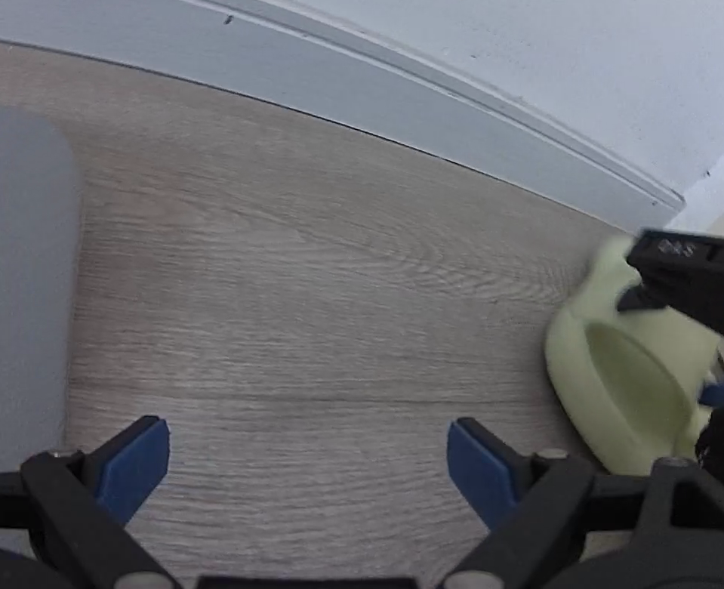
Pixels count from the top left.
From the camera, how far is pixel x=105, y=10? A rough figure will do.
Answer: Approximately 244 millimeters
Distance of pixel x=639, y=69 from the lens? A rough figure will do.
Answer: Approximately 387 millimeters
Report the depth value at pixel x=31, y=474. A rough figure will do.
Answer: Approximately 79 millimeters
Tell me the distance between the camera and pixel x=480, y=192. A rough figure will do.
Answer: Approximately 407 millimeters
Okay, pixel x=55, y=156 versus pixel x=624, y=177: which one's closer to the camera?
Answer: Pixel x=55, y=156
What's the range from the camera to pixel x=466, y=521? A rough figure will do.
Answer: Approximately 224 millimeters
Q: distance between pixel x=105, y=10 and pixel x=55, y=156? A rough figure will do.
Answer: Approximately 109 millimeters
